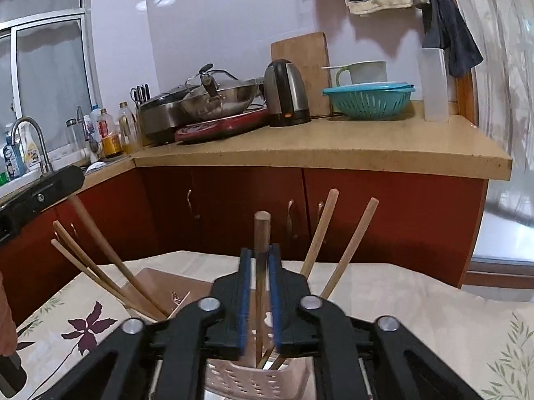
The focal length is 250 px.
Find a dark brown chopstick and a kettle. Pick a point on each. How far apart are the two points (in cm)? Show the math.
Dark brown chopstick: pixel (261, 240), depth ≈ 11.4 cm
Kettle: pixel (286, 93), depth ≈ 74.3 cm
Difference in the image plane ≈ 34.8 cm
Depth difference = 74.3 - 11.4 = 62.9 cm
Total distance = √(difference in the image plane² + depth difference²) = √(34.8² + 62.9²) = 71.9 cm
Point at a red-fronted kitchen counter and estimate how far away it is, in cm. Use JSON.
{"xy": [337, 146], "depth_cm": 43.9}
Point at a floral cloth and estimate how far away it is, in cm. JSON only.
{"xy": [438, 318], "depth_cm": 24.5}
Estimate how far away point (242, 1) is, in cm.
93.2
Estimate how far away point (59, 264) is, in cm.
64.8
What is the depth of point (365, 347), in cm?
6.1
